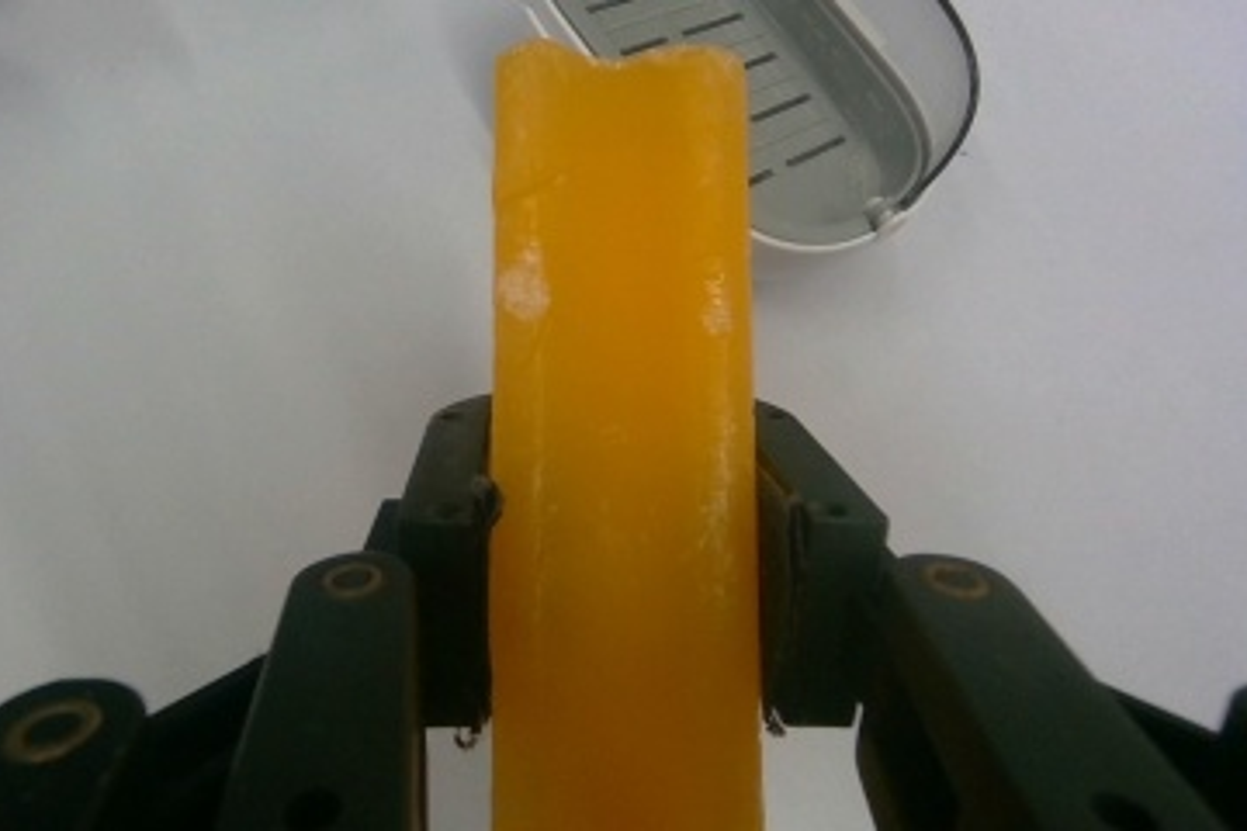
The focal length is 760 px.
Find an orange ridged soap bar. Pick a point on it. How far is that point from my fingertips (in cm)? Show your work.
Where the fingertips would meet: pixel (602, 458), depth ≈ 11.2 cm
Orange ridged soap bar: pixel (621, 593), depth ≈ 8.1 cm
Ahead = object depth - fingertip depth = 8.1 - 11.2 = -3.1 cm
Right of the fingertips ≈ 0.0 cm
Down from the fingertips ≈ 1.3 cm
Distance = sqrt(ahead^2 + right^2 + down^2) = sqrt((-3.1)^2 + 0.0^2 + 1.3^2) = 3.4 cm
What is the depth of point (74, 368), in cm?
21.9
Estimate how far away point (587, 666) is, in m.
0.080
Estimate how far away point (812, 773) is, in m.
0.202
